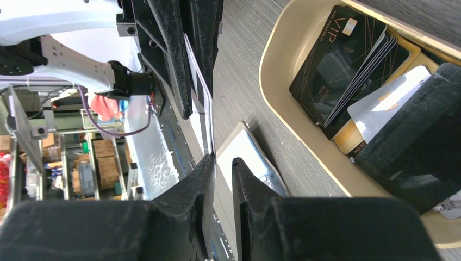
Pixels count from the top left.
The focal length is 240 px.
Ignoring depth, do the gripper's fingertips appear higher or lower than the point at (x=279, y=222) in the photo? Higher
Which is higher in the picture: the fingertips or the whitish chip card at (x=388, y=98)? The whitish chip card at (x=388, y=98)
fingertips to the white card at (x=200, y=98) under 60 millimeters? Yes
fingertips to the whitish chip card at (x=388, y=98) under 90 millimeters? No
